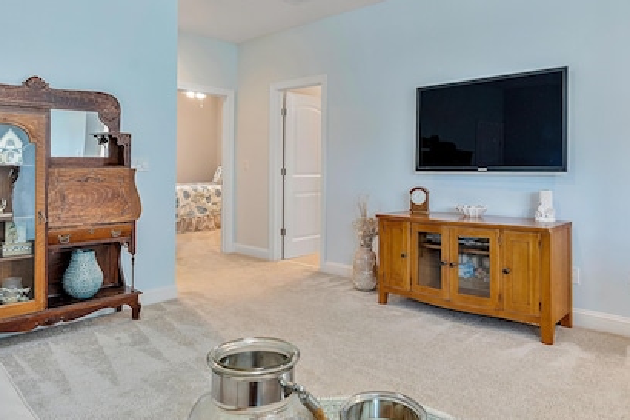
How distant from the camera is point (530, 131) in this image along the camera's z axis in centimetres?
322

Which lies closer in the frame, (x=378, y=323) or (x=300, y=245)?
(x=378, y=323)

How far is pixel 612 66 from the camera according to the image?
2910 millimetres

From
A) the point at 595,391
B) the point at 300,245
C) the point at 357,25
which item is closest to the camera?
the point at 595,391

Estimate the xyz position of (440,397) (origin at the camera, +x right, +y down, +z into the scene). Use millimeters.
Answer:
(592, 869, 2245)

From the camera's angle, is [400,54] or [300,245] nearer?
[400,54]

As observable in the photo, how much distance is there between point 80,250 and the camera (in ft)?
11.1

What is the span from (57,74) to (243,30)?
7.62 feet

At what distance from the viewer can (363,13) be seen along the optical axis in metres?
4.34

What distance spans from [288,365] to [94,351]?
8.24 ft

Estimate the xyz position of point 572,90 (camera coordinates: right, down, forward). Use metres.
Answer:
(1.79, -0.83, 3.09)

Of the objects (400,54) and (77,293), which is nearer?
(77,293)

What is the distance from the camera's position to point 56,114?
10.6ft

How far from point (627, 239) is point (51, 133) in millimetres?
3862

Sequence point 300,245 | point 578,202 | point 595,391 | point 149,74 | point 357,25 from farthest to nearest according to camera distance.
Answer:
point 300,245 > point 357,25 > point 149,74 > point 578,202 > point 595,391

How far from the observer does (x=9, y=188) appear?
119 inches

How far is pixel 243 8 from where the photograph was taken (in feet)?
14.4

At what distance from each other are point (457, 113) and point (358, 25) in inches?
57.1

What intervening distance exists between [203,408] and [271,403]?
113 mm

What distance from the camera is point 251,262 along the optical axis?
5.37 m

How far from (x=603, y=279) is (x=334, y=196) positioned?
247 cm

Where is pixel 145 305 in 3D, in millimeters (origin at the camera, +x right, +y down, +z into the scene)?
(-1316, 728, 3806)

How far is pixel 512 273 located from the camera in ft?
9.86
